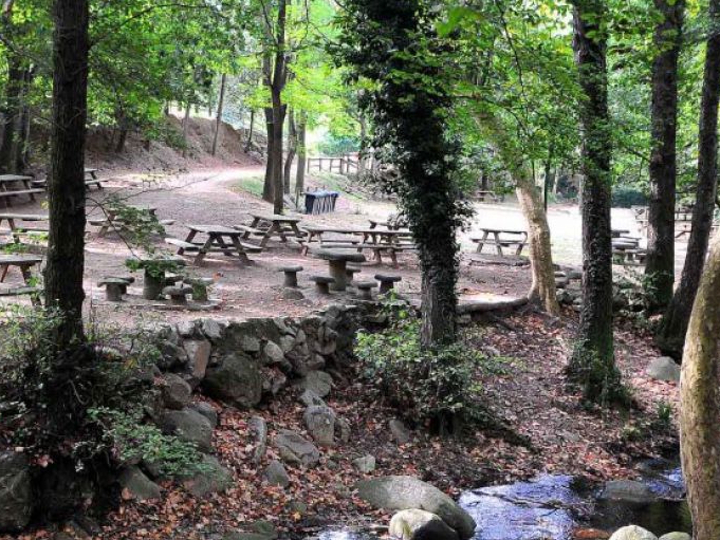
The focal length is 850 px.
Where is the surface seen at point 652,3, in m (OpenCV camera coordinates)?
(2.89, -2.63, 8.67)

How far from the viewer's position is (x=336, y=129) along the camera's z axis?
26546 mm

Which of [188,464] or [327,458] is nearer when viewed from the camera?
[188,464]

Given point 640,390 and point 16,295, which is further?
point 640,390

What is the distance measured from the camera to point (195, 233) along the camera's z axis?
15.0 meters

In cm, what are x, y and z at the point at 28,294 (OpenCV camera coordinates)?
(-317, 23, 794)

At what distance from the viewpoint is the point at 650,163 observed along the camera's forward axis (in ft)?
45.9

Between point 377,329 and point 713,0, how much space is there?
6.74m

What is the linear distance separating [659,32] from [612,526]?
6.09m

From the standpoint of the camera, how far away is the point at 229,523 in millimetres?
7661

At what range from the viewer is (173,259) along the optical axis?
9078 mm

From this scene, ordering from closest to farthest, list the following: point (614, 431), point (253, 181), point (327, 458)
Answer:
point (327, 458) < point (614, 431) < point (253, 181)

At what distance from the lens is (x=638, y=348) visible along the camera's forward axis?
14.0m

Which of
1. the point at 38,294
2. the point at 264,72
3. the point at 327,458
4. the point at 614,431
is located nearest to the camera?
the point at 38,294

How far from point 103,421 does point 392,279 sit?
5461 millimetres

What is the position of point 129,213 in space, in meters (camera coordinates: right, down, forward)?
(-2.02, -0.49, 7.35)

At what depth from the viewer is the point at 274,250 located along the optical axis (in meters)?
17.0

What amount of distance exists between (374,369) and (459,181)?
252cm

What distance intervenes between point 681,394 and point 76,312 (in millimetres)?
4975

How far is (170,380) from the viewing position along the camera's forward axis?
28.7 feet

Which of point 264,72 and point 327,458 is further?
point 264,72

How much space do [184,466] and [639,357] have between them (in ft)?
27.8

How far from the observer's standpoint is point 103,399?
733cm
